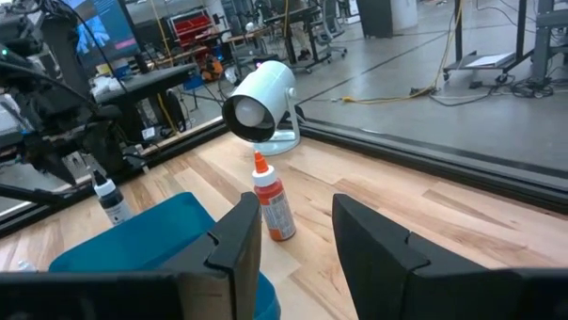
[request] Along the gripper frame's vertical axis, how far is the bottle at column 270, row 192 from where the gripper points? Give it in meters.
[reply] The gripper should go 0.115 m down.
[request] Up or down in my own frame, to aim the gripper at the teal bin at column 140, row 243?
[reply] Go down.
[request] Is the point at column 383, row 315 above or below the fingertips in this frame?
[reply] In the frame, the point at column 383, row 315 is below the fingertips.
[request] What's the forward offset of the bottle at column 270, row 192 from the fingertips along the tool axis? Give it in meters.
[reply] Still 0.225 m.
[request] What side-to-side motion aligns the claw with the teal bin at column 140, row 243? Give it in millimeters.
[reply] Approximately 189 mm to the left.
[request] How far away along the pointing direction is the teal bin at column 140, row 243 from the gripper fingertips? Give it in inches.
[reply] 10.1 in ahead.
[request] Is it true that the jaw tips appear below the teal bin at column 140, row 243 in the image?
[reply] No.
